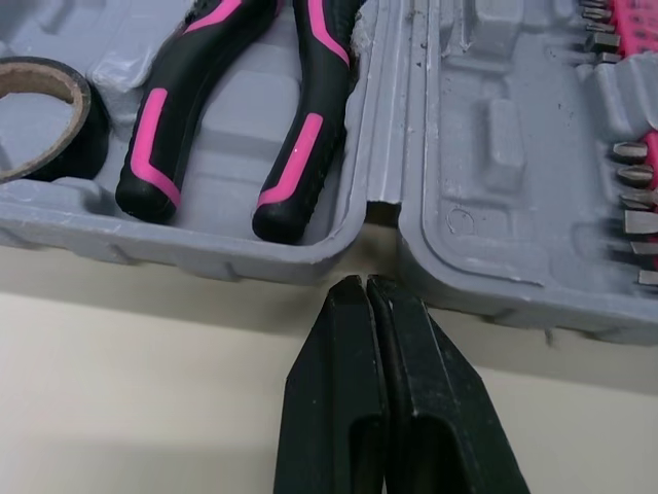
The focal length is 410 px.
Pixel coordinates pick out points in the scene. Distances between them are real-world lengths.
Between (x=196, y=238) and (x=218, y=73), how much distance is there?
6.1 cm

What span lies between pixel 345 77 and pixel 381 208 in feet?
0.134

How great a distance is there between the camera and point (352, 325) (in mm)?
73

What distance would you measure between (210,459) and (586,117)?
14.0cm

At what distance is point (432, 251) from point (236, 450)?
0.193 ft

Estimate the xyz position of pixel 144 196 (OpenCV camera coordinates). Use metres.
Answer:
(-0.042, -0.012, 0.091)

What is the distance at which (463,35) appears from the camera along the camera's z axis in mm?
131

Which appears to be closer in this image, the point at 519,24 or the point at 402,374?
the point at 402,374

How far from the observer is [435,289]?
88 mm

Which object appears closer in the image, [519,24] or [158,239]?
[158,239]

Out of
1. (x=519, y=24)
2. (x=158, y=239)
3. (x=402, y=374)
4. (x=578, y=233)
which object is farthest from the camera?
(x=519, y=24)

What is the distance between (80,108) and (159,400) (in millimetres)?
76

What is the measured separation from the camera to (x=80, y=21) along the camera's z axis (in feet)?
0.415

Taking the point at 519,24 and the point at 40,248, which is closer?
the point at 40,248

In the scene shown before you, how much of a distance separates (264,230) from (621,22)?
5.51 inches

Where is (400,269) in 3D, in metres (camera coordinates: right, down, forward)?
(0.017, 0.005, 0.098)

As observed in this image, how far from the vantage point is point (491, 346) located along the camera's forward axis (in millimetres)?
97

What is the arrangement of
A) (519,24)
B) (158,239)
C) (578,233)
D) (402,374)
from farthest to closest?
(519,24) > (578,233) > (158,239) > (402,374)

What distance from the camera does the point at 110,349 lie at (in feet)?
0.294

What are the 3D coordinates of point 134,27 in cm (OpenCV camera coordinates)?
(-5.9, -6.6, 11.9)

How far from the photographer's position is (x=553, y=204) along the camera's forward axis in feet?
0.360

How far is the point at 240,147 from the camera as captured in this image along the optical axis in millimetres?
109

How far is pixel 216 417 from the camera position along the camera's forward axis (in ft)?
0.283
